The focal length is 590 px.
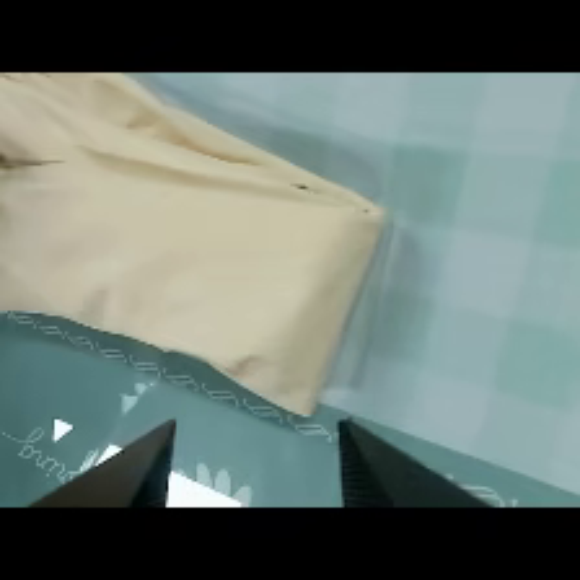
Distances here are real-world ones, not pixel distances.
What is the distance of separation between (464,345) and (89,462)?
320 mm

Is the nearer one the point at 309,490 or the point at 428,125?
the point at 428,125

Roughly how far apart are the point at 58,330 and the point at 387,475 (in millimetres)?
390

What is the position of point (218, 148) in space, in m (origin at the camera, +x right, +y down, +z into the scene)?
(-0.020, -0.105, 0.357)

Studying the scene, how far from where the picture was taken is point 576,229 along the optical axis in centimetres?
28.0

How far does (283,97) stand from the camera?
34.6 cm

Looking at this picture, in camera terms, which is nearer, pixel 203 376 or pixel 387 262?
pixel 387 262

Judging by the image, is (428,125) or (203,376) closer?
(428,125)

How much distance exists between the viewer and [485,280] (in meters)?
0.304

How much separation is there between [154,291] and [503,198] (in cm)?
20.7

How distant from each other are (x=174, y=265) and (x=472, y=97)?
0.619 ft

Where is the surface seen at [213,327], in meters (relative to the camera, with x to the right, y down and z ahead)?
(-0.022, 0.003, 0.351)

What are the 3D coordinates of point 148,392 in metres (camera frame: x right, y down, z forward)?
(-0.077, 0.052, 0.445)

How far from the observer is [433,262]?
0.317 meters

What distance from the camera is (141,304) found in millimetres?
380

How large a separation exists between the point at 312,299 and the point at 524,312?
0.107 meters

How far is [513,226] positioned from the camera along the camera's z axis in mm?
293

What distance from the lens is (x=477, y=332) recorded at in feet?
1.019

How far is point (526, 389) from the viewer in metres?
0.301

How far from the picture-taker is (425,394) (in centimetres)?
33.0

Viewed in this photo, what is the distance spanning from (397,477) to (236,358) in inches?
7.86
